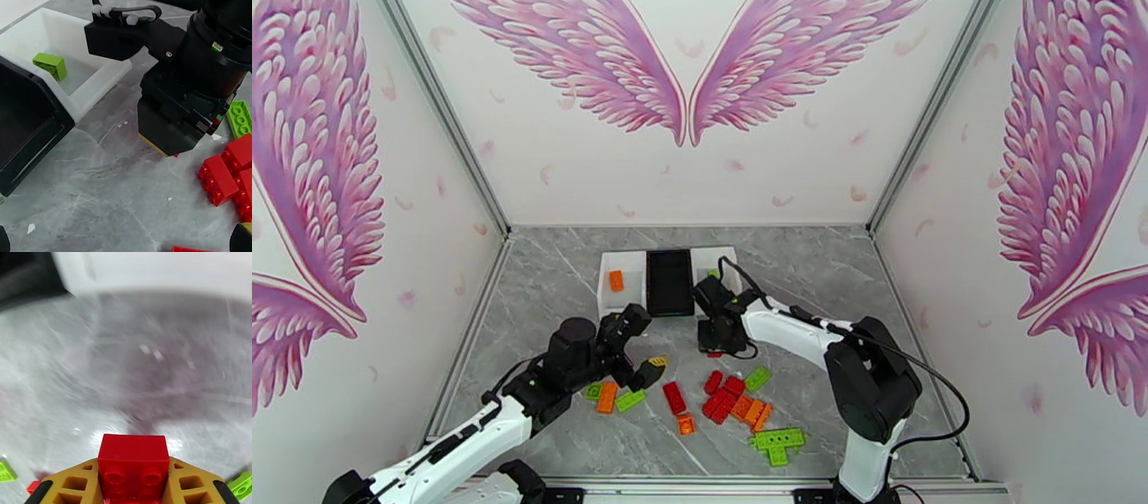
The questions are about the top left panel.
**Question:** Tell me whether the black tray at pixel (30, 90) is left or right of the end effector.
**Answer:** I'd say left.

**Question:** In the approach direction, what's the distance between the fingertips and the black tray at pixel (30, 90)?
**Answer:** Roughly 22.4 cm.

